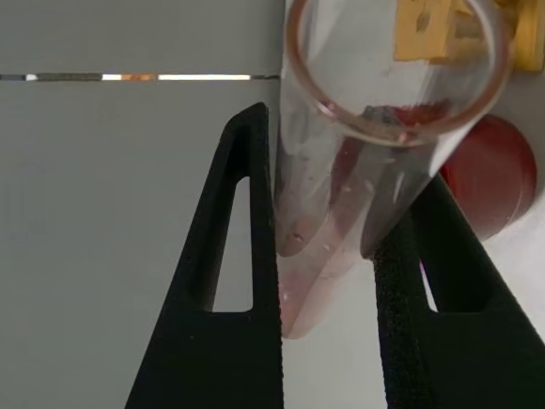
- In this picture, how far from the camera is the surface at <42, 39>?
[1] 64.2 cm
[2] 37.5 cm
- 2
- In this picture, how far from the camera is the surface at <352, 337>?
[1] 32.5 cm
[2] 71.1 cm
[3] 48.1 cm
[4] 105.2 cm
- 3
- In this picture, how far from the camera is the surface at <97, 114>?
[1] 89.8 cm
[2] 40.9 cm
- 2
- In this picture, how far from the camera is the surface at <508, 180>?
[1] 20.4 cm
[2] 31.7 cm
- 2
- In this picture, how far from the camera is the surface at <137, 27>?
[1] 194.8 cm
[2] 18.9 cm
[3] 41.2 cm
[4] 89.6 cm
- 3
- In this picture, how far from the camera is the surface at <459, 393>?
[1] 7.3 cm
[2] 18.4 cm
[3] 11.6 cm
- 1
